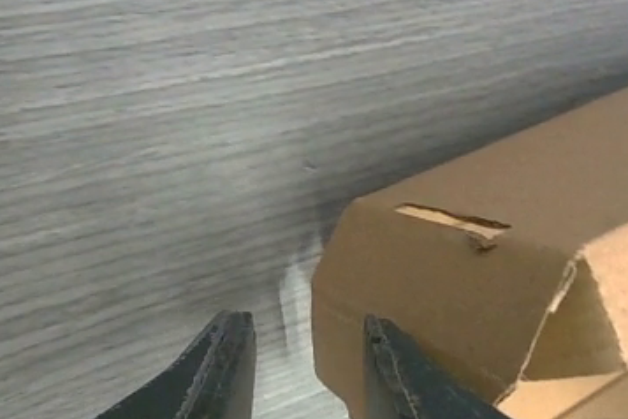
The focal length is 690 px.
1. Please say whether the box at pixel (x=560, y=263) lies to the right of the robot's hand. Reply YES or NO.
YES
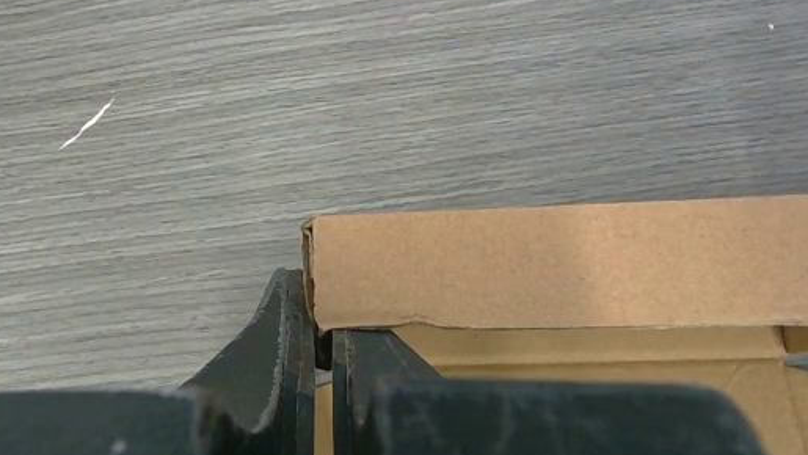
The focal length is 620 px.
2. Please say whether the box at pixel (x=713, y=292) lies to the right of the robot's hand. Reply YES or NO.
YES
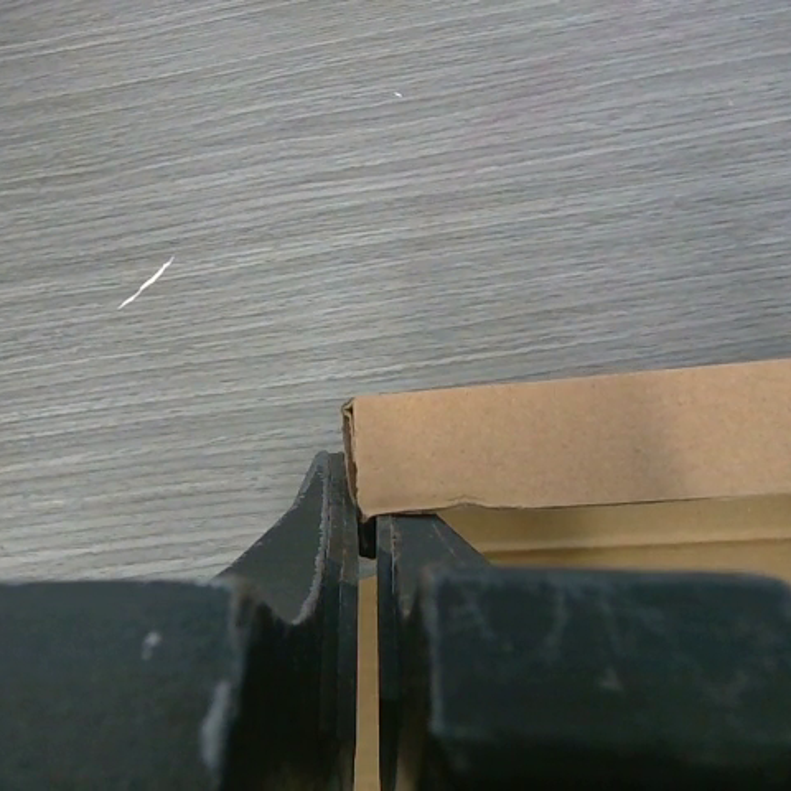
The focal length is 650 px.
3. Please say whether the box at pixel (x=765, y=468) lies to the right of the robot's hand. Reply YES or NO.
YES
